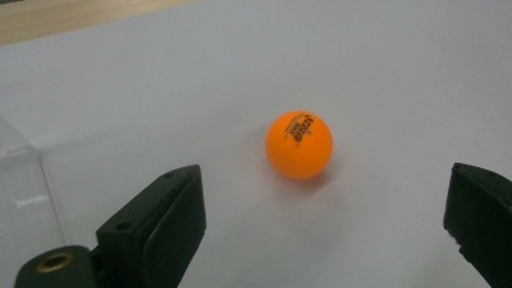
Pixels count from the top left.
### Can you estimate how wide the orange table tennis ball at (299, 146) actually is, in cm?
That'd be about 3.7cm.

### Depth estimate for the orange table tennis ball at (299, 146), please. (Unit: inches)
Close to 6.3in.

